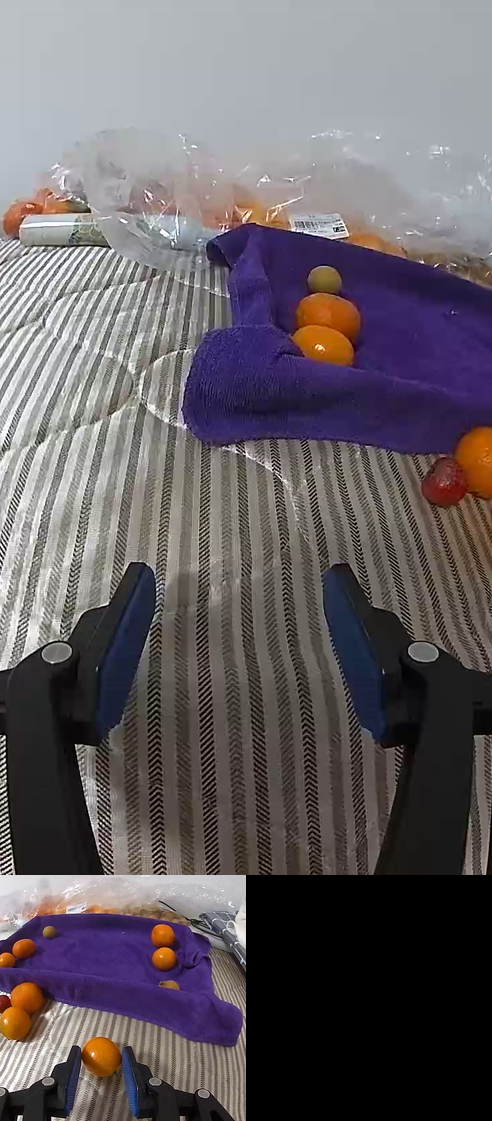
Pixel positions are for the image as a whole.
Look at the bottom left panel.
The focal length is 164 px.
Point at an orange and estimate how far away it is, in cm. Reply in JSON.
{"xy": [101, 1056], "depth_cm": 11.4}
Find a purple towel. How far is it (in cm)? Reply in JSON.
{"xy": [98, 966], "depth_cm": 22.1}
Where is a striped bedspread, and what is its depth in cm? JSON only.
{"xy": [217, 1094], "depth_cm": 10.6}
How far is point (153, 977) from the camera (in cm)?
19.8
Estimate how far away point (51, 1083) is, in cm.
7.5
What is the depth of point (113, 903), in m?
0.329
